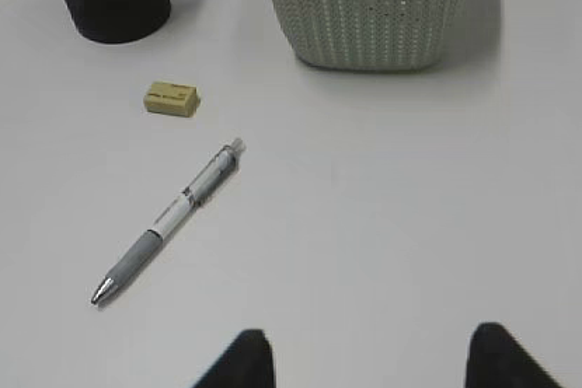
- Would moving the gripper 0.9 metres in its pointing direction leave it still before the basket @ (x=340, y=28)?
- No.
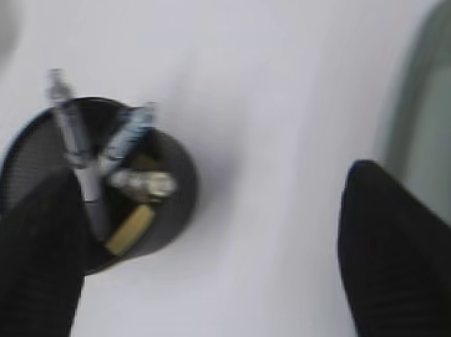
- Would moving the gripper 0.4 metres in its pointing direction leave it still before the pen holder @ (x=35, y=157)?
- No.
